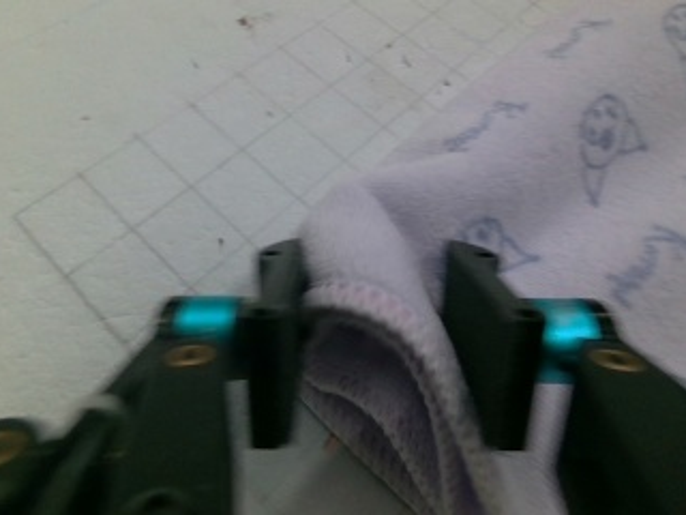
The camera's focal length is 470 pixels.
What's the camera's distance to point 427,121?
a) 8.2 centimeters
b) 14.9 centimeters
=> b
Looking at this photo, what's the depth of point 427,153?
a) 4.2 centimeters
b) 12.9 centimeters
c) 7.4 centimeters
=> b
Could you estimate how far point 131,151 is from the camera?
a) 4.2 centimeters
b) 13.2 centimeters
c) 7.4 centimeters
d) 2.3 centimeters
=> b
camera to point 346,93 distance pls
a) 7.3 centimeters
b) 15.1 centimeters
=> b
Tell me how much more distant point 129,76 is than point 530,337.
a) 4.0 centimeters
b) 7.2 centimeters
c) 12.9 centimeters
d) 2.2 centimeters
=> b
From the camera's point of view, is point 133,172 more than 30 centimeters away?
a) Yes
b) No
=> b
